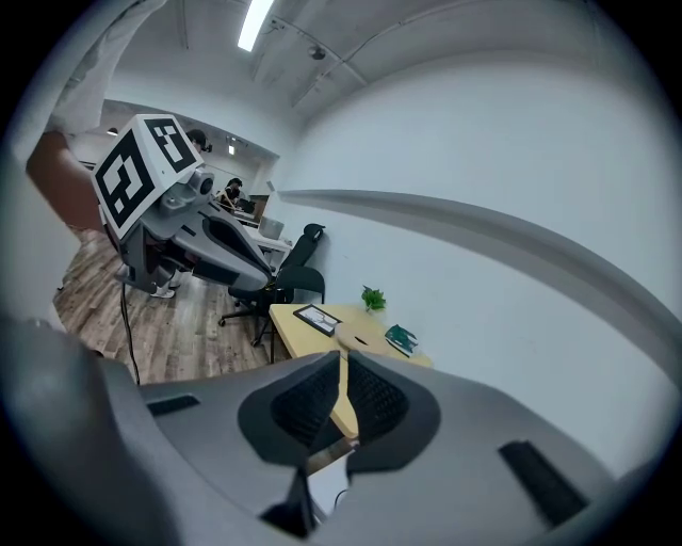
From where the camera sits, does the point at pixel [357, 340] lie nearer than the spot at pixel [297, 129]? Yes.
From the viewpoint of this shot, is the spot at pixel [470, 237] under 2 m away? Yes.
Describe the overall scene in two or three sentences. A wide fisheye view shows an indoor workspace with white walls, a wood-look floor and a ceiling light. Gray gripper jaws fill the foreground, and another gripper device with black-and-white square markers is at the left. Beyond them are a light yellow table with a few items, dark chairs and people in the background.
Say the depth of the spot at pixel [435, 245]. 0.84 m.
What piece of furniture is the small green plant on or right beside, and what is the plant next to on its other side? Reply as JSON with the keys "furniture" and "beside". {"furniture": "table", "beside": "white wall"}
Given the spot at pixel [296, 316] and the spot at pixel [234, 175], return the one farther from the camera. The spot at pixel [234, 175].
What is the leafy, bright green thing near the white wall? A small plant
